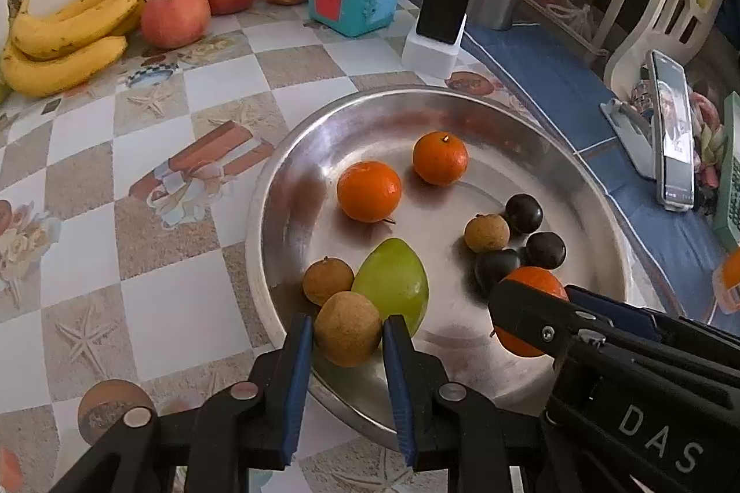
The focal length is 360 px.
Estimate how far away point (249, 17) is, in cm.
33.5
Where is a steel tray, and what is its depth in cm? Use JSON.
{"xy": [280, 182], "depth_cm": 18.9}
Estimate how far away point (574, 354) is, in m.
0.060
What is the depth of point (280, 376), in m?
0.087
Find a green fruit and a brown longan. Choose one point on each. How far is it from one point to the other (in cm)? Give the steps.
Green fruit: at (393, 283), depth ~ 15.8 cm
Brown longan: at (347, 328), depth ~ 11.8 cm
Gap in the image plane ~ 2.3 cm
Depth gap = 15.8 - 11.8 = 4.0 cm
Straight-line distance = sqrt(gap in the image plane**2 + depth gap**2) = sqrt(2.3**2 + 4.0**2) = 4.6 cm
